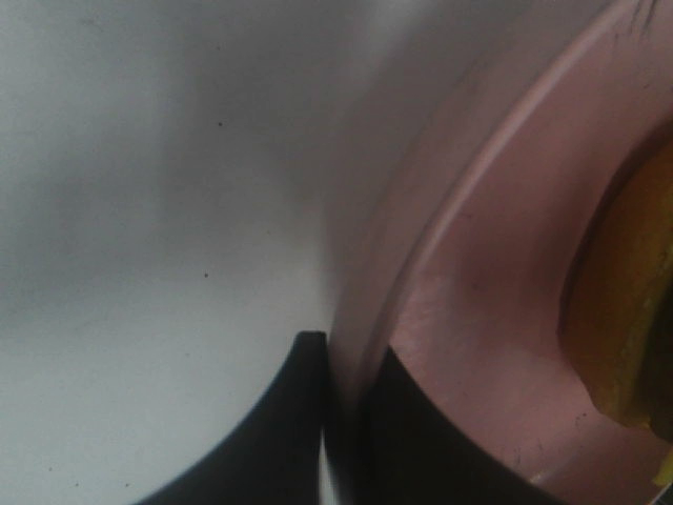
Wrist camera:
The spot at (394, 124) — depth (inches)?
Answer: Somewhere near 6.2 in.
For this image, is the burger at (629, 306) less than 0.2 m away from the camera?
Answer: Yes.
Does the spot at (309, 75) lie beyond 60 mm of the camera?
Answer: Yes.
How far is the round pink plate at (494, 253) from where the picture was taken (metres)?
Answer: The depth is 0.129 m.
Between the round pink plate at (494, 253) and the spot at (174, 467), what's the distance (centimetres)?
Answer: Roughly 11.6 cm in a straight line.
